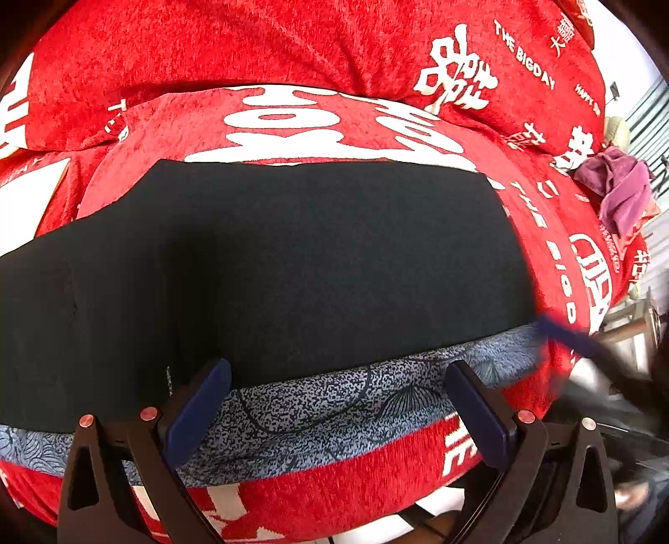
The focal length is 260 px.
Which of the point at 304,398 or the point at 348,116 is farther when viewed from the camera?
the point at 348,116

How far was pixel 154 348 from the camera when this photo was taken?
0.350 ft

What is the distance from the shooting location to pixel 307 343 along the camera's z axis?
4.89 inches

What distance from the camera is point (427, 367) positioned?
0.128 meters

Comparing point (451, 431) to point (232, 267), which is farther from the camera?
point (451, 431)

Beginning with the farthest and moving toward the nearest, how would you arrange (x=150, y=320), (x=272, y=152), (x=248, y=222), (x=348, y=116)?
(x=348, y=116)
(x=272, y=152)
(x=248, y=222)
(x=150, y=320)

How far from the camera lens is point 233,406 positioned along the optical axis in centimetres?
10.6

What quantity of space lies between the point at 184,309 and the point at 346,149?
219 millimetres

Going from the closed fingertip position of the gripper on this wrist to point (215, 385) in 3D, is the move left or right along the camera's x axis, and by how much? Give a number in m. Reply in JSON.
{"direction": "left", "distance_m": 0.050}

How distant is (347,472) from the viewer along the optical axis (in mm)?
132

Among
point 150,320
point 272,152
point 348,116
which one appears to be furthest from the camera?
point 348,116

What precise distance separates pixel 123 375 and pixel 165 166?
147 millimetres

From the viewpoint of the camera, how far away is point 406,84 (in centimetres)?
32.5

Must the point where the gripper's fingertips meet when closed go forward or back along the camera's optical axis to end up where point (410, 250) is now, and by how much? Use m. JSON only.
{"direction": "forward", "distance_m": 0.027}

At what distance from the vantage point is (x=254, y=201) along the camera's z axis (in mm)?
151

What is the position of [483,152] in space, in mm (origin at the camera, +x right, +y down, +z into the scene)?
(263, -237, 363)

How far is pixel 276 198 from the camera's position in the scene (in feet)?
0.510

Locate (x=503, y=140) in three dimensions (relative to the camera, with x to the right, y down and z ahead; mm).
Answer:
(418, -362, 470)

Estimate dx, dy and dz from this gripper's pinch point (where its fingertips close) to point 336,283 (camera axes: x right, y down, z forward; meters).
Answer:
(0.000, -0.036, 0.009)

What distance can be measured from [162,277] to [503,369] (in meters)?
0.215

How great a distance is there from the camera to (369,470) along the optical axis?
0.136 metres

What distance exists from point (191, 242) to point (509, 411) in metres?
0.174

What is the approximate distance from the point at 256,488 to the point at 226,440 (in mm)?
51

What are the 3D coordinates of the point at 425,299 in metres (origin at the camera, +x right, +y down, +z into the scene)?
(0.052, 0.009, 0.146)

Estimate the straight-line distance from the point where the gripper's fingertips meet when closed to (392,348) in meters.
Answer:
0.030

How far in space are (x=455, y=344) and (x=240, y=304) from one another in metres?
0.122
